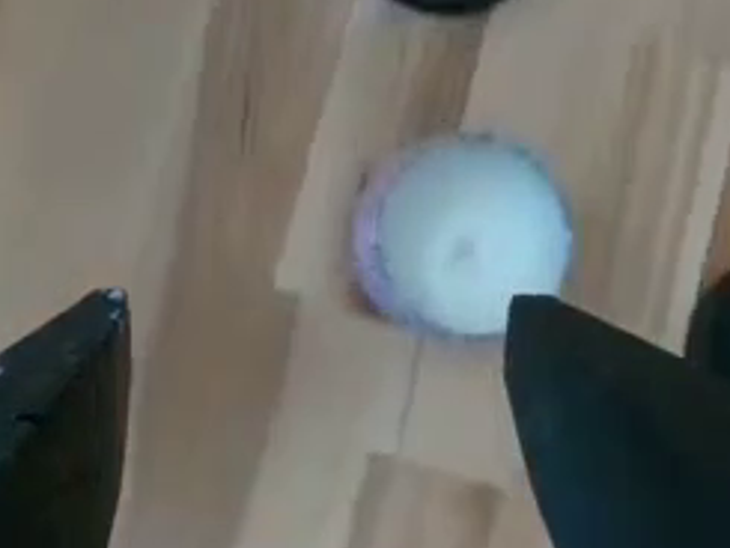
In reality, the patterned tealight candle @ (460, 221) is 2.5 inches wide.
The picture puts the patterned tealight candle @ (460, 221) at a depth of 11.1 inches.
